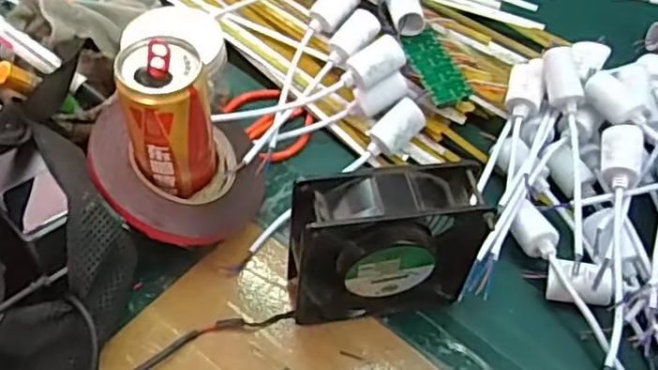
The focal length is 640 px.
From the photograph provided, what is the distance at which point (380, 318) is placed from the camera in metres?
0.47

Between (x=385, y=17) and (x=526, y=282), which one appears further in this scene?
(x=385, y=17)

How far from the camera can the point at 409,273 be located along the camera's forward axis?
0.43 metres

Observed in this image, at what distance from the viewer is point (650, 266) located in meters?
0.47

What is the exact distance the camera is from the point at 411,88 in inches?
22.24

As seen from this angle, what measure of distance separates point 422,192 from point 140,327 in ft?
0.72

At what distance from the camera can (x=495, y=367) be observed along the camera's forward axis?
0.46 metres

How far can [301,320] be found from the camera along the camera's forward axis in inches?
17.74

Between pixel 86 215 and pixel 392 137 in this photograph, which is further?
pixel 392 137

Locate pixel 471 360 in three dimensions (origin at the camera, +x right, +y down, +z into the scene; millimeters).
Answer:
(101, 123, 455)

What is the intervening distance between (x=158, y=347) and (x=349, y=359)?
0.431 ft

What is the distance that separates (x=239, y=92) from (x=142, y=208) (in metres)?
0.19

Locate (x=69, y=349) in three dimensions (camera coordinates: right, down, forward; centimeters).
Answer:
(-16.9, 10.7, 42.0)

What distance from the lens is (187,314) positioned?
45.8 cm

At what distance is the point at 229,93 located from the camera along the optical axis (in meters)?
0.59

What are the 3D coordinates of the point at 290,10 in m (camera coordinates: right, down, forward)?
(-0.038, -0.169, 0.626)

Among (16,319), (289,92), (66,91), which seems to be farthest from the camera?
(289,92)

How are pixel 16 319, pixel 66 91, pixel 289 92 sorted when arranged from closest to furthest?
pixel 16 319 → pixel 66 91 → pixel 289 92

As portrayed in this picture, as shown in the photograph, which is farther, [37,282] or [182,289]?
[182,289]

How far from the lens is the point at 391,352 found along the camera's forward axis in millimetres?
454

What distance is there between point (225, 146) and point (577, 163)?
280mm

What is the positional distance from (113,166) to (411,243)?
0.698 ft

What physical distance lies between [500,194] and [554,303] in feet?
0.30
